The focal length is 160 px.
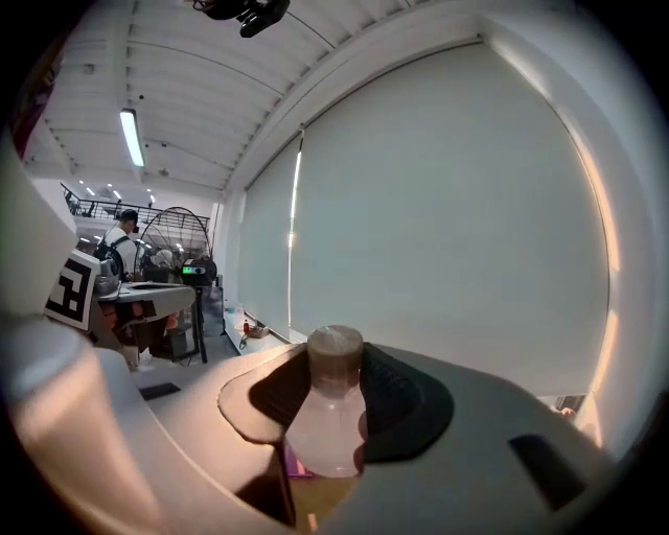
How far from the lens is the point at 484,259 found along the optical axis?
0.43 m

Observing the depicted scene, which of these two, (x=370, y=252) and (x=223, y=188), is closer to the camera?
(x=370, y=252)

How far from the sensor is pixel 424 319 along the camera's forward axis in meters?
0.55

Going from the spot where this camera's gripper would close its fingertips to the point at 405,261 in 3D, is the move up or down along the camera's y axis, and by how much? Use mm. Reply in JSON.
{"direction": "up", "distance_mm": 69}

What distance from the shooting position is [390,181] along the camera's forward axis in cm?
68.9

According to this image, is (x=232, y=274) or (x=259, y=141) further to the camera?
(x=232, y=274)

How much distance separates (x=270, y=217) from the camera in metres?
1.56

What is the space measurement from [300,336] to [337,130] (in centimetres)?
157.3

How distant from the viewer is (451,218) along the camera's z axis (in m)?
0.51

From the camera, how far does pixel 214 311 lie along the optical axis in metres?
2.04

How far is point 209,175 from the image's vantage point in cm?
226.4

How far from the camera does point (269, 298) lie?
1452 millimetres

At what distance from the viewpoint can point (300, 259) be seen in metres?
1.12

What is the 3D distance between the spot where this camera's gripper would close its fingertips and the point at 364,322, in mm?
680

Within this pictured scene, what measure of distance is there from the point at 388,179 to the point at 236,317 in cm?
247.4

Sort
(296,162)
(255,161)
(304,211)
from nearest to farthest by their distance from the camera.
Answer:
(304,211) → (296,162) → (255,161)

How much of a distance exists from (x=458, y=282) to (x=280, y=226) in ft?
4.51

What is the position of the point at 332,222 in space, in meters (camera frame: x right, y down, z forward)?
(-0.033, -0.262, 0.926)

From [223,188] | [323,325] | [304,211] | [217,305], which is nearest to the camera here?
[323,325]

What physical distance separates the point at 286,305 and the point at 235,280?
1690 mm

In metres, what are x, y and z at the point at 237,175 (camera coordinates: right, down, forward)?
(-1.680, -1.513, 2.156)

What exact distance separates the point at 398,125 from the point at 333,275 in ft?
3.01

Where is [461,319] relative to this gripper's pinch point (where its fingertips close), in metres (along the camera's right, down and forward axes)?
(0.448, 0.140, 0.359)

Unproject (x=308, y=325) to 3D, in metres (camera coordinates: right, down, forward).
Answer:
(-0.199, 0.404, 1.012)

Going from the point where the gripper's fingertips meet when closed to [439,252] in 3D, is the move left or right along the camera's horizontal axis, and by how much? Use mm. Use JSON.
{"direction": "right", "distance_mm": 391}

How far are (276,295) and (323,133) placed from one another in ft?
4.81

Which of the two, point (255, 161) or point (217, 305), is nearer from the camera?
point (255, 161)
